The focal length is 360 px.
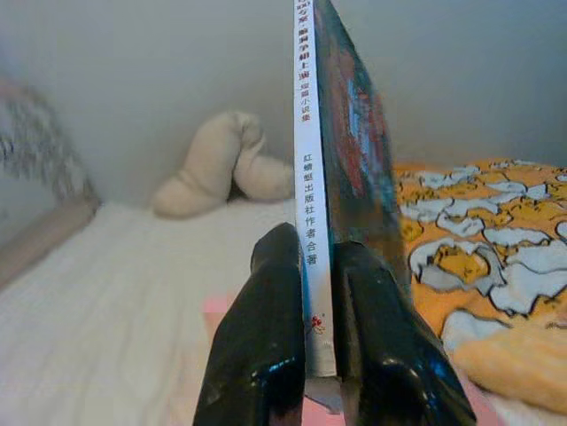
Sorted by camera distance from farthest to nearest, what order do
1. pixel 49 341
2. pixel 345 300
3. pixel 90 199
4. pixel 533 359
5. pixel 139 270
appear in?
pixel 90 199
pixel 139 270
pixel 49 341
pixel 533 359
pixel 345 300

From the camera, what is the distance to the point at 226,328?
6.6 centimetres

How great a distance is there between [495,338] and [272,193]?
2.588ft

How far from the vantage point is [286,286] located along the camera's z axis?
0.227 ft

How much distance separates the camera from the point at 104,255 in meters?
0.892

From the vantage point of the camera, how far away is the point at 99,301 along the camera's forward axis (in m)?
0.697

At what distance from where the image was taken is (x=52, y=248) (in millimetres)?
955

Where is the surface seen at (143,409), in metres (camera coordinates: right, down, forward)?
(-0.178, 0.241, 0.448)

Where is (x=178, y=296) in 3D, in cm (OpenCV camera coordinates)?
(-20.6, 15.5, 68.6)

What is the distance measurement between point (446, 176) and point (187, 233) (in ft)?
2.825

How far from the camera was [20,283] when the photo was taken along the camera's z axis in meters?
0.798

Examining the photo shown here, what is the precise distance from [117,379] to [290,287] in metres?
0.535

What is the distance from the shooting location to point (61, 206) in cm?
109.3

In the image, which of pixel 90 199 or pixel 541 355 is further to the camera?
pixel 90 199

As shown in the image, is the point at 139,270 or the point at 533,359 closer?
the point at 533,359

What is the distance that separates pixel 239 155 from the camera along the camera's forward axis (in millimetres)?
1154

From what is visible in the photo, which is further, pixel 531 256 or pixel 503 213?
pixel 503 213

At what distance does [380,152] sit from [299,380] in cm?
18.8

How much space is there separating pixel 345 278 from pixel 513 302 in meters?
0.592

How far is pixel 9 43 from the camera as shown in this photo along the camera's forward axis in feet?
3.514

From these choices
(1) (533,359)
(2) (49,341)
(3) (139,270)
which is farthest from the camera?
(3) (139,270)

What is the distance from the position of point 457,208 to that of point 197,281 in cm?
67.1

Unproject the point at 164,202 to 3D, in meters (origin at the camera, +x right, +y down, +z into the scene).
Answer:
(-0.375, -0.039, 1.103)
